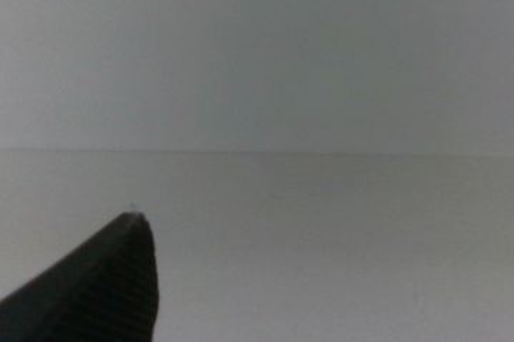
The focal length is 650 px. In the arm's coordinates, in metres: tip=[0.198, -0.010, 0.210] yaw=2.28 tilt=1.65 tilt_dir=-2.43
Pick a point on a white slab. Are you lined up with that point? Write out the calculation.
White slab: at (328, 252)
Spot straight below the gripper: below the picture
Error right in the picture ≈ -0.001 m
Error up in the picture ≈ 0.351 m
Picture right, in the arm's axes = (cos(yaw), sin(yaw)) = (cos(2.28), sin(2.28)) = (-0.651, 0.759)
Picture up, in the arm's axes = (-sin(yaw), cos(yaw)) = (-0.759, -0.651)
Move = error right × picture right + error up × picture up = -0.001 × (-0.651, 0.759) + 0.351 × (-0.759, -0.651) = (-0.266, -0.229) m
New position = tip + move = (0.198, -0.010) + (-0.266, -0.229) = (-0.068, -0.239) m
Length of the move = √((-0.266)² + (-0.229)²) = 0.351 m
Lined up (within 0.02 m)? 0.351 ≥ 0.02, so no
